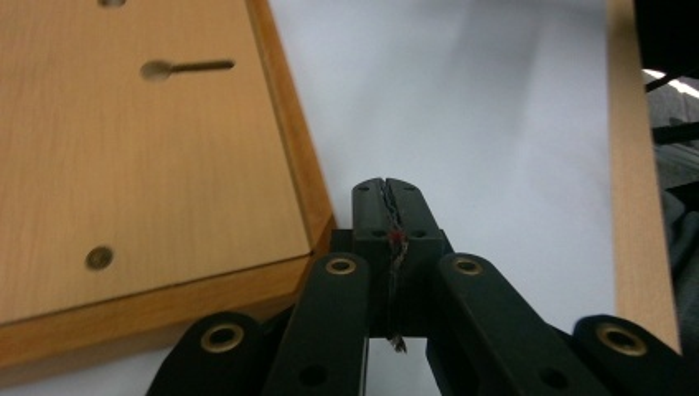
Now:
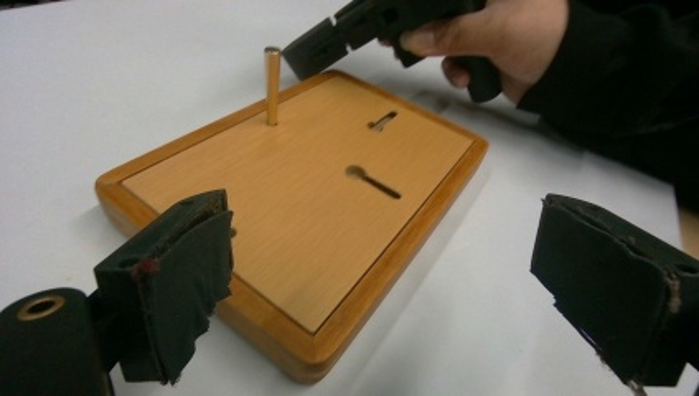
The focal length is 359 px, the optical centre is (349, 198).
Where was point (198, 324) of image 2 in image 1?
on the gripper
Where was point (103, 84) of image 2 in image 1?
out of view
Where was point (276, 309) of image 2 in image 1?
moved
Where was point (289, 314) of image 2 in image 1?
moved
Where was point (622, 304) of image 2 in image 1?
on the gripper
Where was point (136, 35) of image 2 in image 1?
out of view
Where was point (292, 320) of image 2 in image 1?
moved
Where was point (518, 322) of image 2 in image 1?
hidden
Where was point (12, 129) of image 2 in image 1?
out of view
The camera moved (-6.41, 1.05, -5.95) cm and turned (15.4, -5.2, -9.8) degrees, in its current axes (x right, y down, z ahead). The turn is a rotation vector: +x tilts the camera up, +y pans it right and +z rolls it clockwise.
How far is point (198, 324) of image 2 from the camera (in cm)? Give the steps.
Same point in image 1: it moves with the camera, so can't triangulate
Depth by eye: about 7.4 cm
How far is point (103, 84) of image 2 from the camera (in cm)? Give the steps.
Same point in image 1: out of view, so can't triangulate
Depth by eye: about 23.5 cm
